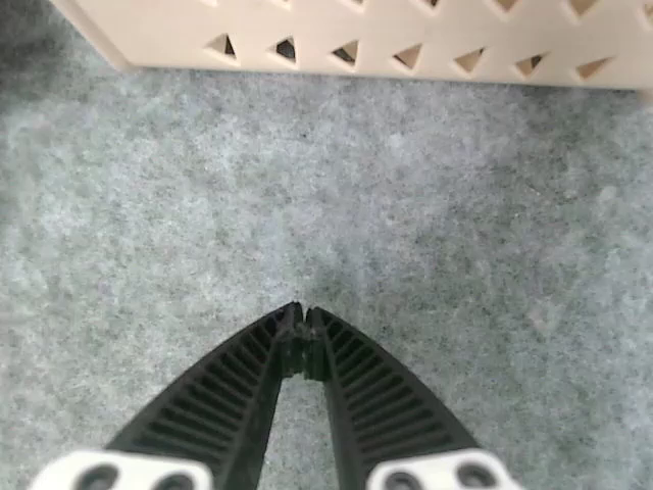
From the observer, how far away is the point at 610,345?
0.442 ft

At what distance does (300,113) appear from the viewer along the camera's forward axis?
0.14 m

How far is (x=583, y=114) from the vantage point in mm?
143

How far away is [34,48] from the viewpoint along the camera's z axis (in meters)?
0.15

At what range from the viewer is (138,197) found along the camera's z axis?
0.464 feet

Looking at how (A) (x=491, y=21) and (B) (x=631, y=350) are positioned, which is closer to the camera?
(A) (x=491, y=21)

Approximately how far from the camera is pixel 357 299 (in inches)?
5.42

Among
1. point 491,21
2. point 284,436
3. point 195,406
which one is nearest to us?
point 195,406

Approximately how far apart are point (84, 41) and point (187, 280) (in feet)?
0.28

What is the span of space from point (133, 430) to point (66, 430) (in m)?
0.07

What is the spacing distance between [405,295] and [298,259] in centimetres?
3.4

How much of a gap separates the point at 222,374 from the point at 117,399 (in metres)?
0.05

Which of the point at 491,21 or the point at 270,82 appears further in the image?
the point at 270,82

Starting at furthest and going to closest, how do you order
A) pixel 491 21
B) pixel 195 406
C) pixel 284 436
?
pixel 284 436 → pixel 491 21 → pixel 195 406

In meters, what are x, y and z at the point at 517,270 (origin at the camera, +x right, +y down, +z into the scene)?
(0.054, 0.007, 0.138)

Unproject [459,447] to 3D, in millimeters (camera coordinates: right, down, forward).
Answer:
(22, 36, 83)

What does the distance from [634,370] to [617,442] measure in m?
0.02

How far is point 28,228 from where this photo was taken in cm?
14.1

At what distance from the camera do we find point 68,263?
13.9cm

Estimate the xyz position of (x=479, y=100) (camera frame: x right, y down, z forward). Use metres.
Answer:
(0.044, -0.045, 0.144)

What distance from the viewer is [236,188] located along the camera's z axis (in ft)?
0.46

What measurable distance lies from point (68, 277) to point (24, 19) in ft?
0.28
